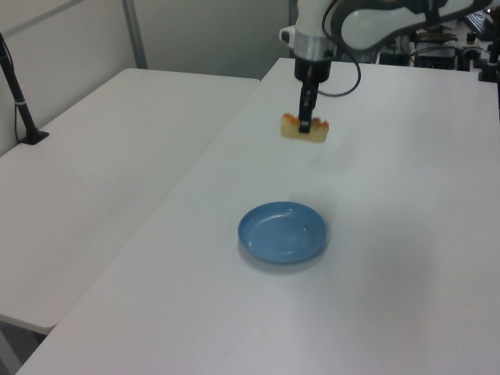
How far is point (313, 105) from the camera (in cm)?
102.0
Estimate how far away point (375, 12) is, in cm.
77.5
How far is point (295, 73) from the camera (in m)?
0.986
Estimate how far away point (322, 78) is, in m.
0.972
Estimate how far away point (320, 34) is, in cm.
90.2
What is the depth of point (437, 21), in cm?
77.3
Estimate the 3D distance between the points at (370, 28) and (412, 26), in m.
0.069
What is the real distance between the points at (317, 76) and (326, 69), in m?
0.023
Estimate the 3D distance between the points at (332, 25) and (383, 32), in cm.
8.8
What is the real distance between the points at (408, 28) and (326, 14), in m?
0.161
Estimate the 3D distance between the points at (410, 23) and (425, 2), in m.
0.038
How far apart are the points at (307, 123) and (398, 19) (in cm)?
32.0
